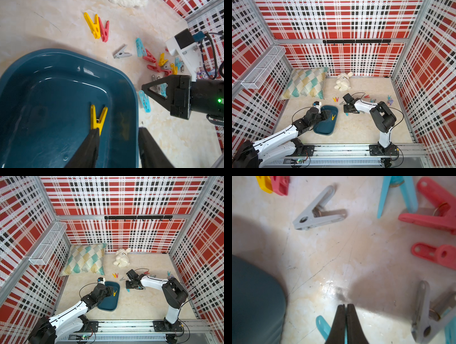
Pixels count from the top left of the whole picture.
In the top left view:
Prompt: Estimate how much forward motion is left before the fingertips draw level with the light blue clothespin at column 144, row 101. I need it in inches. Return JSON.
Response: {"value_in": 5.7}

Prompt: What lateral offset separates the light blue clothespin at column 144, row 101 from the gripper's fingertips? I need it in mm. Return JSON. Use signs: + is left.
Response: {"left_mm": -66}

